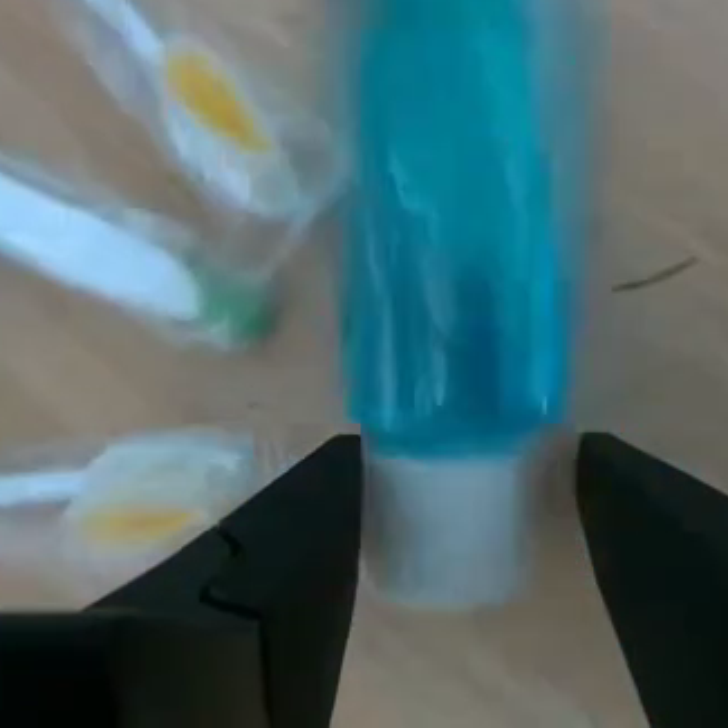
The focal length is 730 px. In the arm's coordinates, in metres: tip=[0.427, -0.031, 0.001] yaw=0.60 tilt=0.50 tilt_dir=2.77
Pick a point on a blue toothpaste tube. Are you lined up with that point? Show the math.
Blue toothpaste tube: pixel (453, 258)
Where the gripper would land: (469, 457)
Error right in the image ≈ 0.001 m
Error up in the image ≈ 0.028 m
Image right, in the arm's axes = (cos(yaw), sin(yaw)) = (cos(0.60), sin(0.60)) = (0.825, 0.565)
Image up, in the arm's axes = (-sin(yaw), cos(yaw)) = (-0.565, 0.825)
Move = error right × image right + error up × image up = 0.001 × (0.825, 0.565) + 0.028 × (-0.565, 0.825) = (-0.015, 0.024) m
New position = tip + move = (0.427, -0.031) + (-0.015, 0.024) = (0.412, -0.007) m
Length of the move = √((-0.015)² + 0.024²) = 0.028 m
Lined up (within 0.02 m)? 0.028 ≥ 0.02, so no
